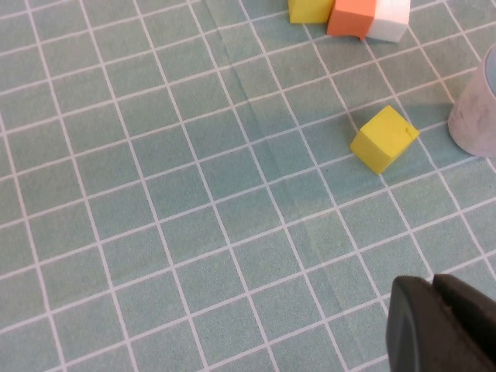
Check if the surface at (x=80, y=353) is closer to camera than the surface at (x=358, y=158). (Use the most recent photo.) Yes.
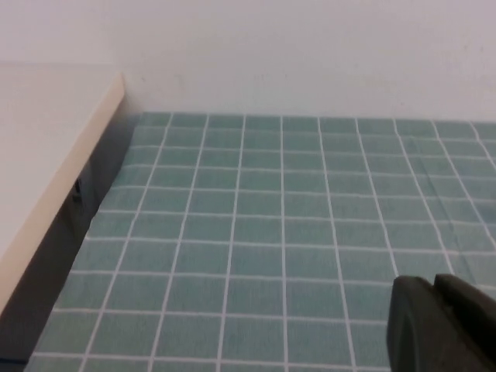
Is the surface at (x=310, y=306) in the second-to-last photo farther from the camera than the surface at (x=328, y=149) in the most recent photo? No.
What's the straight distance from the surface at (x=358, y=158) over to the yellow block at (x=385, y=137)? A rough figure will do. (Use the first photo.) 38 mm.
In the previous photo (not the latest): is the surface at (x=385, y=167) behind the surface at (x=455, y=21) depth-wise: No.
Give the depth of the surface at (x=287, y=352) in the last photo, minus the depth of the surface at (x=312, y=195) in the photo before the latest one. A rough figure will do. -52 mm.
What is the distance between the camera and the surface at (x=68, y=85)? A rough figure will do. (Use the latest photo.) 562 mm.
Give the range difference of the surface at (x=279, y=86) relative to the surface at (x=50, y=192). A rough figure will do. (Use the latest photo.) 198 mm.
